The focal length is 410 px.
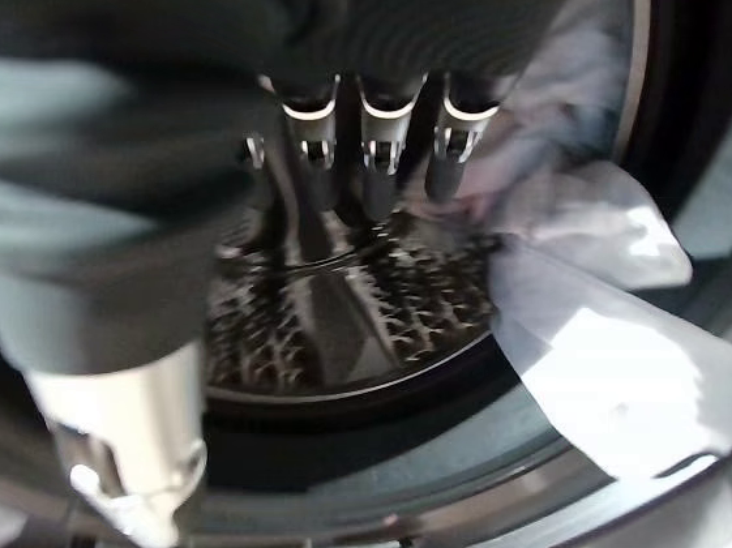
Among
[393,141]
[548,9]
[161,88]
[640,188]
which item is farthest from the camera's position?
[640,188]

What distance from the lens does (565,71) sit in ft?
0.876

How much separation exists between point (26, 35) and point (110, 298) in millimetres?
31

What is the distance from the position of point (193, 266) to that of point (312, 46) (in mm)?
37

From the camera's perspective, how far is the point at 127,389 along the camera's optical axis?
65 mm

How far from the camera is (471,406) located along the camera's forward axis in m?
0.241

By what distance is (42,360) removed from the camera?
0.058 meters

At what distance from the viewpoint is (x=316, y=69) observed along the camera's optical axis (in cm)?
6.8

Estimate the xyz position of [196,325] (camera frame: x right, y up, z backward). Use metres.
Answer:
(-0.030, -0.009, -0.069)

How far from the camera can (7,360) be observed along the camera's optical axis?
0.125m

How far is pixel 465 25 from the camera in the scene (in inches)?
2.62

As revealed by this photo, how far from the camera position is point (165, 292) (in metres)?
0.060

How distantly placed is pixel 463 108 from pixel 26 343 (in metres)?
0.113

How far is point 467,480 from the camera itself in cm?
22.1

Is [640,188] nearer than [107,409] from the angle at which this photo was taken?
No

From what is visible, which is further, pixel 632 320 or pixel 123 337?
pixel 632 320

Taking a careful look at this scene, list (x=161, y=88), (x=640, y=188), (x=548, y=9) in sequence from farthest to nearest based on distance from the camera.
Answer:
(x=640, y=188) → (x=548, y=9) → (x=161, y=88)

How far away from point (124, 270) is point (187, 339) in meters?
0.019

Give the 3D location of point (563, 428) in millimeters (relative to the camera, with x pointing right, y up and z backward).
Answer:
(100, -79, -214)

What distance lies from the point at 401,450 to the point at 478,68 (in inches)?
8.12

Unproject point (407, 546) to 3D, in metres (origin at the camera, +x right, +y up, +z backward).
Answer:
(0.025, -0.160, -0.234)

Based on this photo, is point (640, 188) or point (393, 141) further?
point (640, 188)

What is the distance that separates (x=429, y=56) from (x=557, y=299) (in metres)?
0.184
